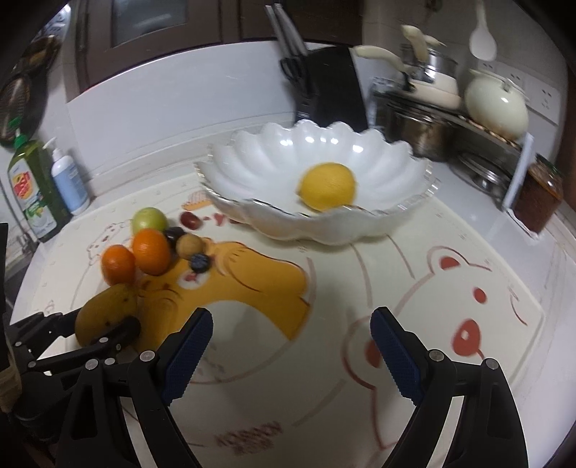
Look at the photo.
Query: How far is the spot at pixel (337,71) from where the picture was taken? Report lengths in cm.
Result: around 31.8 cm
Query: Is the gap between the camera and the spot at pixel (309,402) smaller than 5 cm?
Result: no
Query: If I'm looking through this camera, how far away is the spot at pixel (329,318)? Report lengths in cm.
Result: around 16.8 cm
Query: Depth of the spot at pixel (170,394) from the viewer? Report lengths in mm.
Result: around 59 mm
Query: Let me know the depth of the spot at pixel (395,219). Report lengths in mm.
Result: around 172 mm
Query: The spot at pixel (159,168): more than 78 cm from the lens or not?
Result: no
